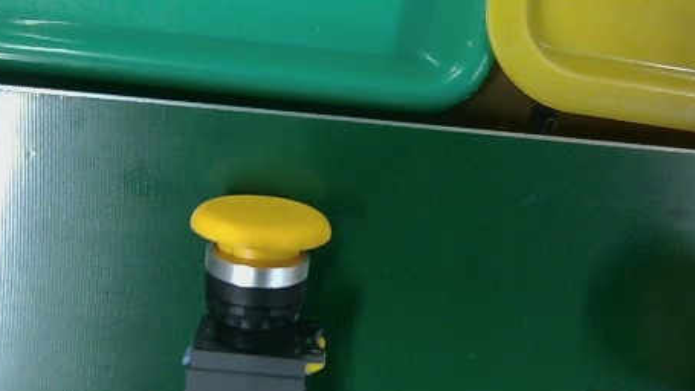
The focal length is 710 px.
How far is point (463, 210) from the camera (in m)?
0.22
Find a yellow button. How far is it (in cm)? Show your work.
Location: (261, 229)
Edges: (191, 225), (331, 235)
Size in pixels = √((331 - 191)² + (235 - 225)²) = 140 px
Physical size ≈ 4.1 cm
Depth = focal length × physical size / size in pixels = 710 × 4.1 / 140 = 20.8 cm
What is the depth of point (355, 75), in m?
0.26
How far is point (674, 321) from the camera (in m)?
0.22
